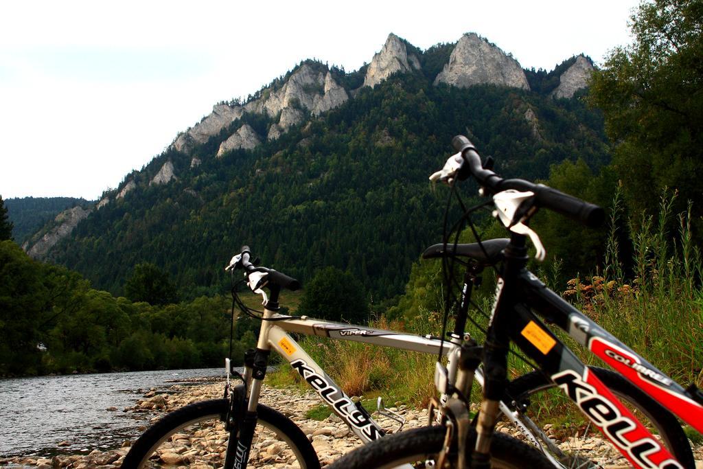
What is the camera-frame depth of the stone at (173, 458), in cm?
308.0
